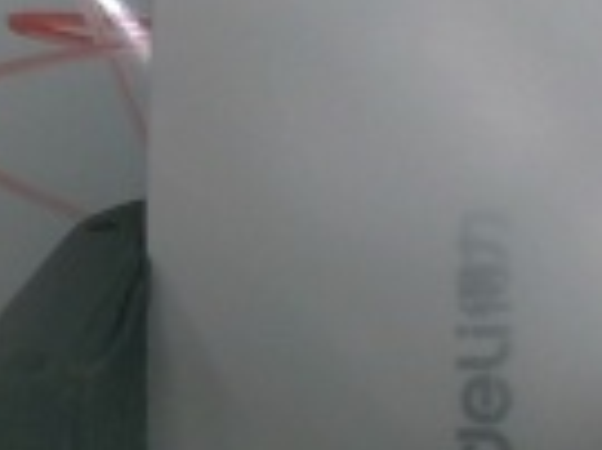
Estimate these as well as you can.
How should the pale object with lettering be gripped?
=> Gently, by its opposite edges.
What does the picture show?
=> A blurry close-up of a pale grey surface with sideways "deli" lettering, beside a dark gripper finger and some reddish lines on a light background.
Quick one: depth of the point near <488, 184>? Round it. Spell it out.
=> Three inches.
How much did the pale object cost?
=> Can't tell from the photo.
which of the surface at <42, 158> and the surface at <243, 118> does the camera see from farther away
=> The surface at <42, 158>.
